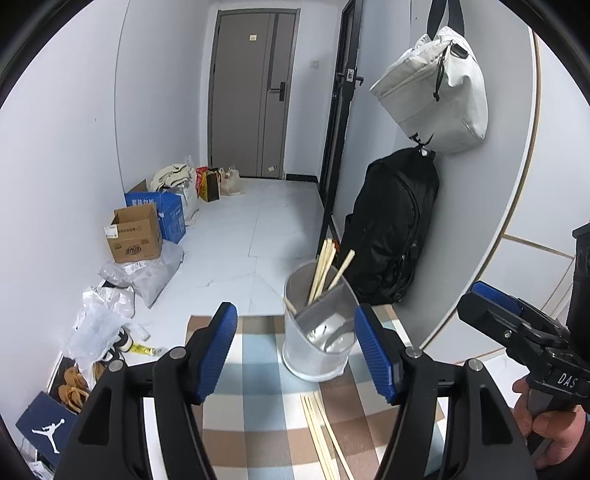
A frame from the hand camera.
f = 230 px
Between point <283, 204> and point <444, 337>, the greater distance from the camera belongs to point <283, 204>.
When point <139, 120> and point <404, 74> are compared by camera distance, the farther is point <139, 120>.
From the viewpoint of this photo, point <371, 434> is 0.253 metres away.
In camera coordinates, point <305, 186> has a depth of 2.333 metres.
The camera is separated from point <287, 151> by 2.281 metres.
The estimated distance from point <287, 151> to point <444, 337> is 2.277 metres.
